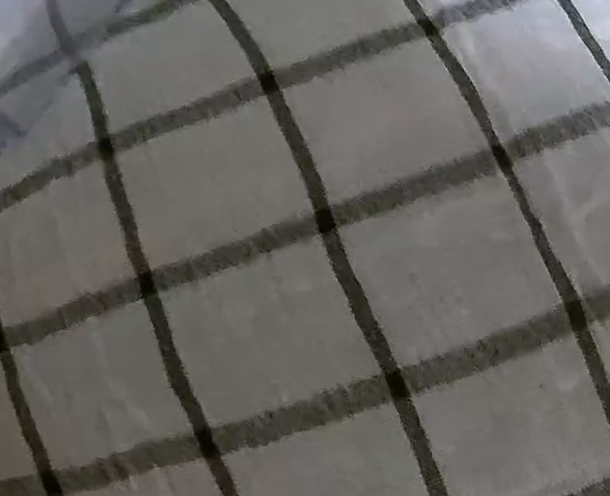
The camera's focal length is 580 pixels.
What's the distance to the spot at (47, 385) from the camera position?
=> 0.169 m
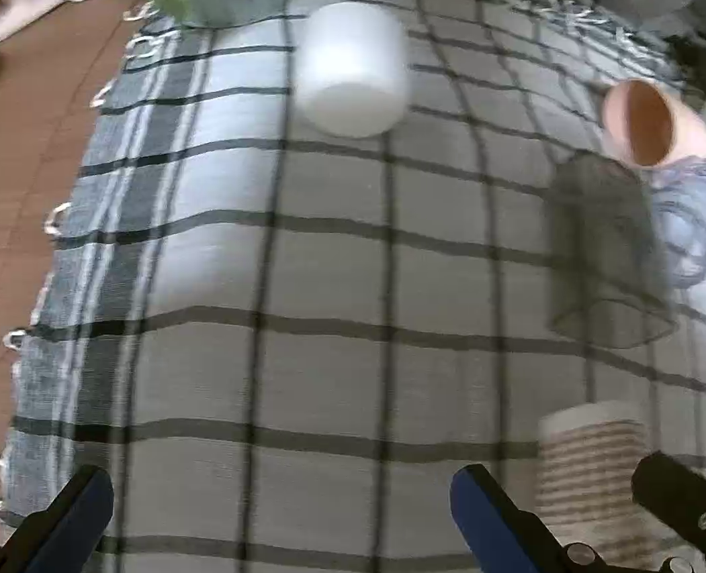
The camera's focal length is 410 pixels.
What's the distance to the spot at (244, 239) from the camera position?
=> 0.200 m
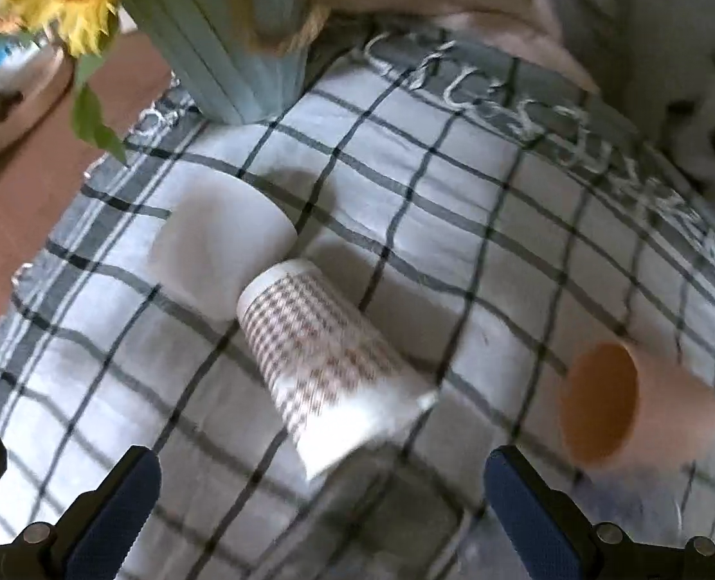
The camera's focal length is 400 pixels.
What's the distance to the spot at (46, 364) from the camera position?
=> 0.207 m
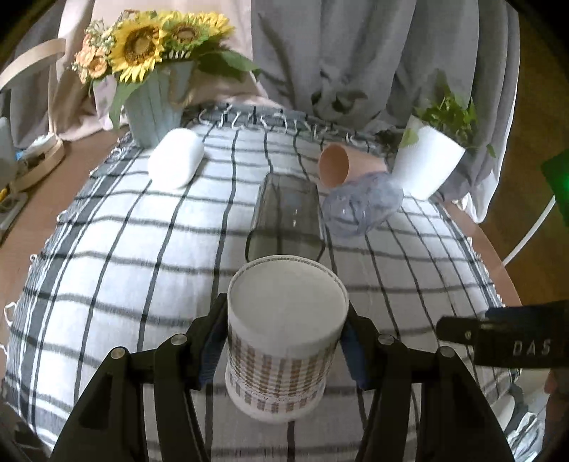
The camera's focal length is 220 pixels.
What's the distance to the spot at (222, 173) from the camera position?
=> 0.305 m
